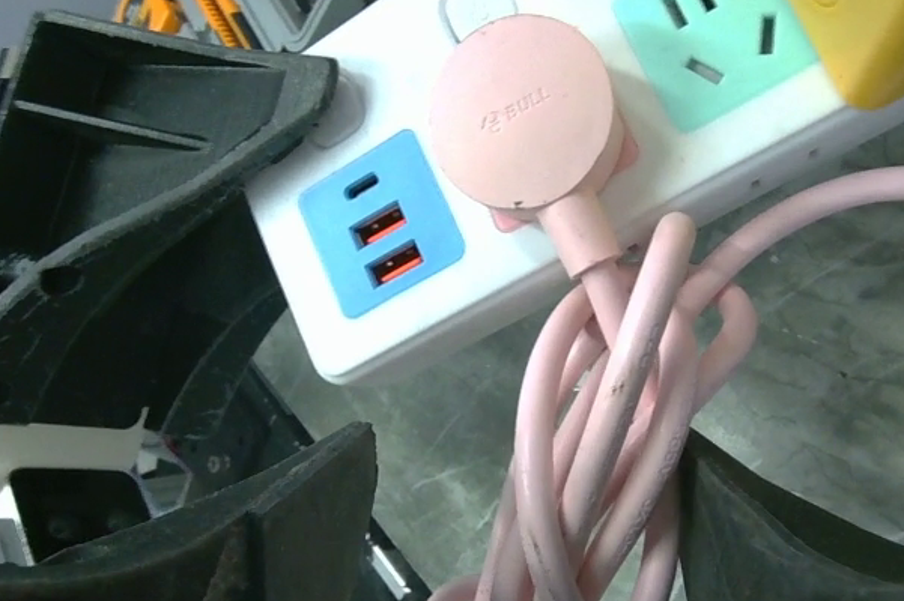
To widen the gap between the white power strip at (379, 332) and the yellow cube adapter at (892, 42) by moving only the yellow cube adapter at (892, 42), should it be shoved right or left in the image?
right
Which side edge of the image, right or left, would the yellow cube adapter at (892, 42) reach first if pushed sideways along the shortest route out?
right
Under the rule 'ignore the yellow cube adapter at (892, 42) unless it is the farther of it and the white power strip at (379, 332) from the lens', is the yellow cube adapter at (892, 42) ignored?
yes
